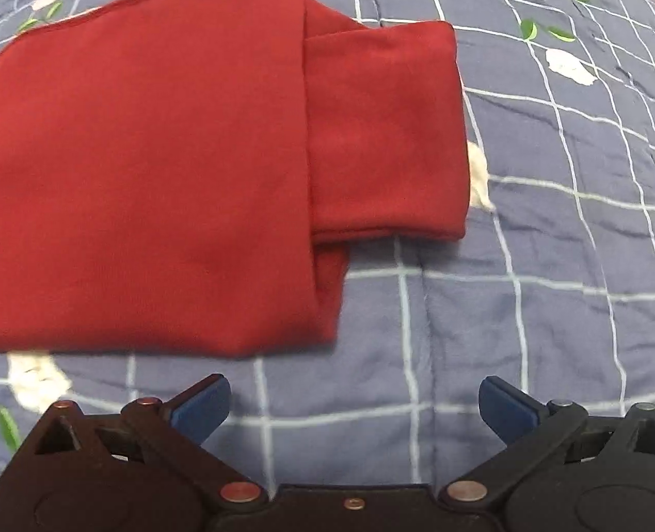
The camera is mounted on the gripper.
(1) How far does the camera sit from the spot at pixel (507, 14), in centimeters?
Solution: It's 25.3 cm away.
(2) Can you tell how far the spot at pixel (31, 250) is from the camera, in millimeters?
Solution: Around 180 mm.
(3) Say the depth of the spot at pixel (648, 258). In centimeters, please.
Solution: 19.8 cm, roughly.
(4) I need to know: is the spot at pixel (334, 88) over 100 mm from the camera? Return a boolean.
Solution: True
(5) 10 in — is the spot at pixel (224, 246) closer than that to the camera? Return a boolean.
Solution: True
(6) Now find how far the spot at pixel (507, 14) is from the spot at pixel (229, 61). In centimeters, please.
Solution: About 23.4 cm, straight-line.
